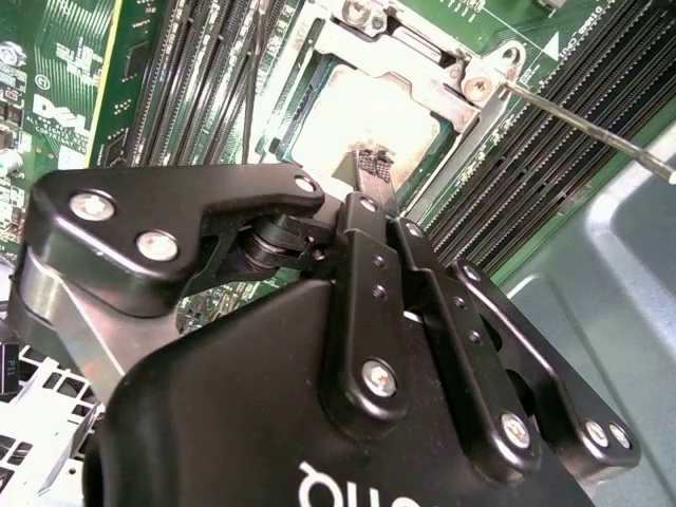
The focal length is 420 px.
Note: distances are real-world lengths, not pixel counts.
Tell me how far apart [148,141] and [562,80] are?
0.483 feet

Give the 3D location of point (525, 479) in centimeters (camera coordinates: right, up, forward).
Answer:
(3.3, -3.9, 7.1)

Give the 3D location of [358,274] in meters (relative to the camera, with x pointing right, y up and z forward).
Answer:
(0.005, -0.005, 0.090)

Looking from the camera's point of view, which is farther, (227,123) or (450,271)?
(227,123)

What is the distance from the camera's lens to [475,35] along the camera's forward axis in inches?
5.20

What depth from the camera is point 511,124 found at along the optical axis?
0.484 feet

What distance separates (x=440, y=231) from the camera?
0.174 m

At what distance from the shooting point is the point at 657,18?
12.5 cm

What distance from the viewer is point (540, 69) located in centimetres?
13.7

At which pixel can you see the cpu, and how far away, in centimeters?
(354,117), 14.3 centimeters

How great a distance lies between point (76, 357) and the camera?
2.85 inches

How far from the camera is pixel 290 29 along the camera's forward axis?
0.134 metres

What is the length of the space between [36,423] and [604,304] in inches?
10.57

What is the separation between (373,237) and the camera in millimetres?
114

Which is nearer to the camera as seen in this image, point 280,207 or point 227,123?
point 280,207

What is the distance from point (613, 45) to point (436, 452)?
13.6 cm

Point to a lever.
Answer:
(592,131)

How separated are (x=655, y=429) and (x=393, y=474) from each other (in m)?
0.092

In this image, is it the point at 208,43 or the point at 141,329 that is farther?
the point at 208,43
